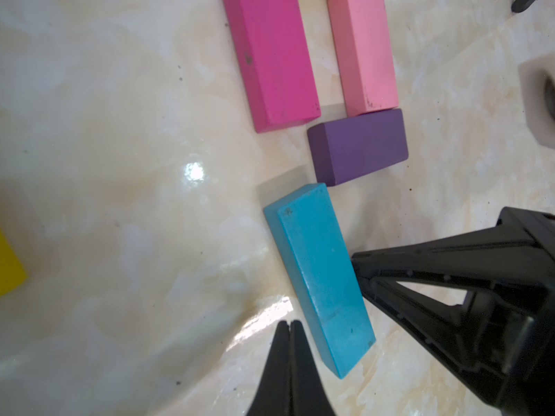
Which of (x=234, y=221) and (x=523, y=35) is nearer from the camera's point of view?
(x=234, y=221)

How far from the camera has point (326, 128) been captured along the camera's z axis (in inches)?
4.18

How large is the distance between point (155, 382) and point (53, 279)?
4.9 centimetres

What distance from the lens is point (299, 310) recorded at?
0.395 ft

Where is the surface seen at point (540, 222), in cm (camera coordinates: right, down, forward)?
(12.6, 0.6, 10.4)

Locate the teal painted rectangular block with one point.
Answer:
[317, 274]

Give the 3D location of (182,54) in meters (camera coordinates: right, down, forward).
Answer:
(-0.037, -0.056, 0.092)

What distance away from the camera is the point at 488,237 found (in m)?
0.104

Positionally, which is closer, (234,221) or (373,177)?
(234,221)

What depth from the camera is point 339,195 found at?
0.130m

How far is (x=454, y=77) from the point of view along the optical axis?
0.182m

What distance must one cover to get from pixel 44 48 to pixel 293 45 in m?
0.084

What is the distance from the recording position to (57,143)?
77 mm

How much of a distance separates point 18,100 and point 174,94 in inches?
1.69

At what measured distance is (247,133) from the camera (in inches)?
4.12

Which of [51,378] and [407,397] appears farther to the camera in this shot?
[407,397]

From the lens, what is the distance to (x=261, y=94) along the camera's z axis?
93mm

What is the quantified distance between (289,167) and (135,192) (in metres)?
0.065
